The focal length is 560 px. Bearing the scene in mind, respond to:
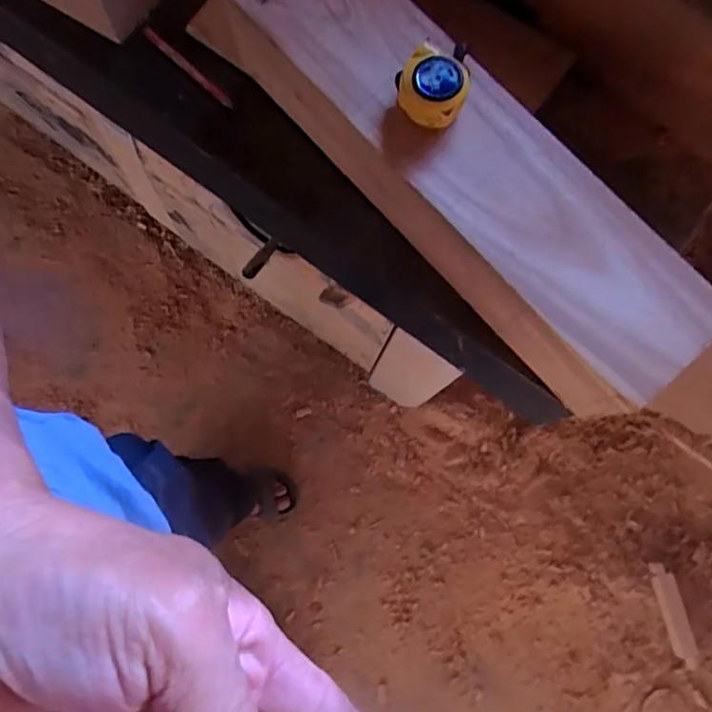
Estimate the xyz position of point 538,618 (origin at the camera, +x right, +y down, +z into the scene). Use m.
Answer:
(0.398, 0.575, 1.270)

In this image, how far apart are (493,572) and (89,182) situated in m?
1.455

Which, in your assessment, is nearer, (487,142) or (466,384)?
(487,142)

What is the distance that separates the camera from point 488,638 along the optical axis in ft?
4.123

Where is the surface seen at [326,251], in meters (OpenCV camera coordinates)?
(-0.038, -0.131, 0.695)

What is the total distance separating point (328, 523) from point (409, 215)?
3.016 ft

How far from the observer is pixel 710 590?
1.296 m

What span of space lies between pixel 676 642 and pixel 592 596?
0.636 feet

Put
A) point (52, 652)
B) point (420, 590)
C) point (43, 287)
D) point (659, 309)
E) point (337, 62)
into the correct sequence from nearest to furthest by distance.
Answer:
point (52, 652), point (659, 309), point (337, 62), point (420, 590), point (43, 287)

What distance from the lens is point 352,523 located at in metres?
1.291

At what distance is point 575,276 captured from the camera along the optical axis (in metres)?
0.473

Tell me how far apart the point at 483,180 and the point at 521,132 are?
5.4 centimetres

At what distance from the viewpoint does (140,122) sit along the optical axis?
0.676 m

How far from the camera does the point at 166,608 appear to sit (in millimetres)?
146

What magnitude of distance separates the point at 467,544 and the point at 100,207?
130.0 centimetres

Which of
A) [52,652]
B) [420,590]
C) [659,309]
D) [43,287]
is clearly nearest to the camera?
[52,652]

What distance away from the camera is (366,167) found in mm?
547

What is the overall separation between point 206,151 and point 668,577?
1.304 metres

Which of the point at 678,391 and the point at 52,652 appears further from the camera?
the point at 678,391

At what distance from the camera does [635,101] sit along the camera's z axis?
62.6 centimetres

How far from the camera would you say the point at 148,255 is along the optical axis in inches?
58.74

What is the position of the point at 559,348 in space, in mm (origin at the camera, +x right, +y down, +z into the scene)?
(172, -6, 487)

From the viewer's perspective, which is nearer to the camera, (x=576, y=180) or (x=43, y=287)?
(x=576, y=180)
